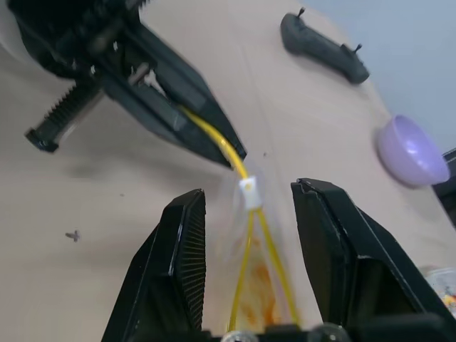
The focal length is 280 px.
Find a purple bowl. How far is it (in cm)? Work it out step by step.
Position in the image: (413, 151)
Endpoints: (384, 125), (432, 184)
Apparent size = √((432 − 384)² + (184 − 125)²) = 76 px
True size ≈ 11.8 cm
Distance = focal length × true size / apparent size = 280 × 11.8 / 76 = 43.5 cm
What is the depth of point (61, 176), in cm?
19.2
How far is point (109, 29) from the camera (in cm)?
12.2
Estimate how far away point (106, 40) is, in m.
0.123
